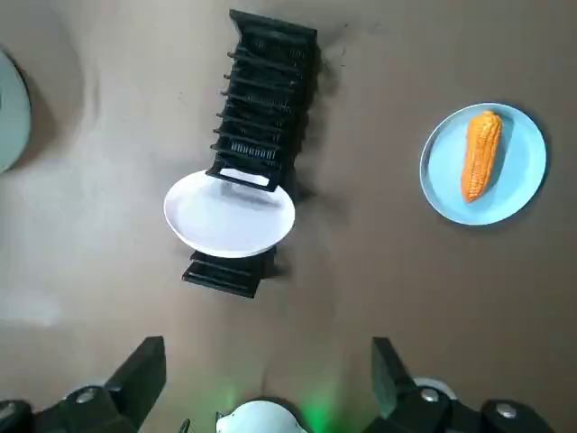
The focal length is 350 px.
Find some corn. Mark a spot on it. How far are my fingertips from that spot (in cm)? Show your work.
Where the fingertips would meet: at (270, 340), depth ≈ 15.6 cm
Corn: at (478, 153), depth ≈ 50.5 cm
Forward = object depth − fingertip depth = 50.5 − 15.6 = 34.9 cm
Right of the fingertips ≈ 28.3 cm
Down from the fingertips ≈ -14.8 cm
Distance = √(forward² + right² + down²) = √(34.9² + 28.3² + (-14.8)²) = 47.3 cm
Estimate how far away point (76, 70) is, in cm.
56.5
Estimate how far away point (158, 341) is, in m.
0.14
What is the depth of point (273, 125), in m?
0.52
